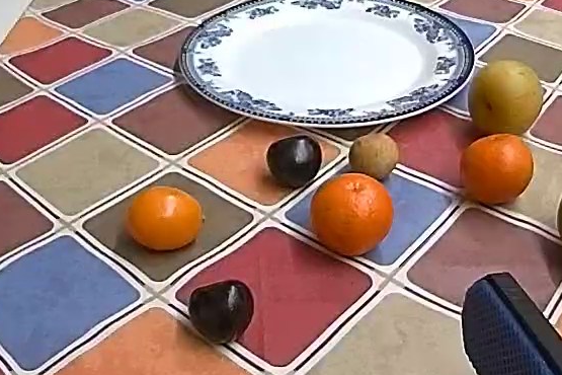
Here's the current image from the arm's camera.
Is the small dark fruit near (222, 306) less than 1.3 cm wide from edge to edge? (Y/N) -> N.
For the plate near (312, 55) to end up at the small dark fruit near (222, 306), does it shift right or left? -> Left.
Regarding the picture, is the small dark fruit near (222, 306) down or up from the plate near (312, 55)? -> Down.
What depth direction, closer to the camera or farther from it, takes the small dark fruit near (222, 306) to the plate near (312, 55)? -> Farther.
